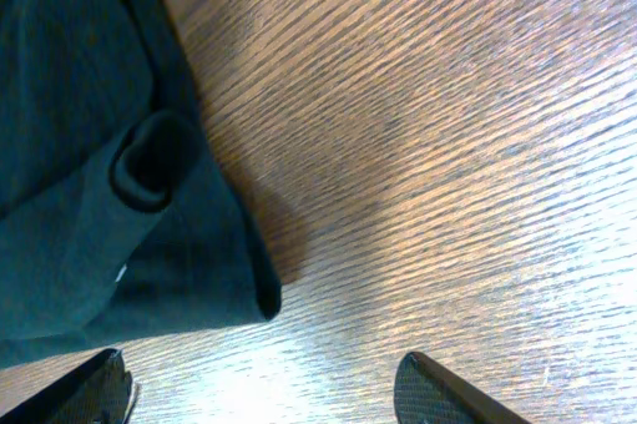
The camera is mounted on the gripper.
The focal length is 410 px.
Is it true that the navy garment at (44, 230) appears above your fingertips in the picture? yes
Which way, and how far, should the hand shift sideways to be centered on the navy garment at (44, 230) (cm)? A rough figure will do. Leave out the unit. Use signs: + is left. 9
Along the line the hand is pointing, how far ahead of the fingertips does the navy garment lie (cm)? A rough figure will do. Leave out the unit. 7
